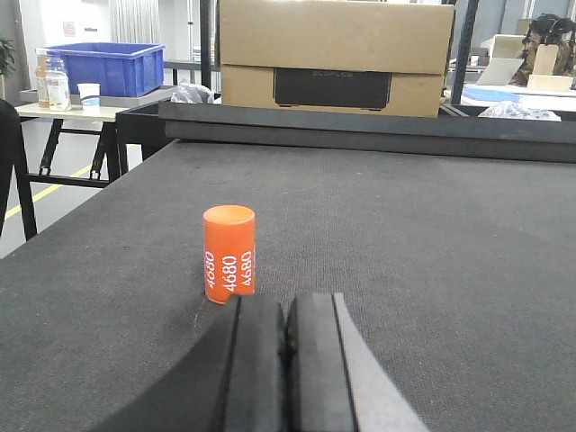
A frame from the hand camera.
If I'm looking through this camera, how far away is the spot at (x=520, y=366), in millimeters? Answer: 335
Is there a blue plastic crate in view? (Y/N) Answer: Y
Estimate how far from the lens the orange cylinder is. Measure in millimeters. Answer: 374
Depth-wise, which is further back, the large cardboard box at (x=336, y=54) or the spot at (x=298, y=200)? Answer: large cardboard box at (x=336, y=54)
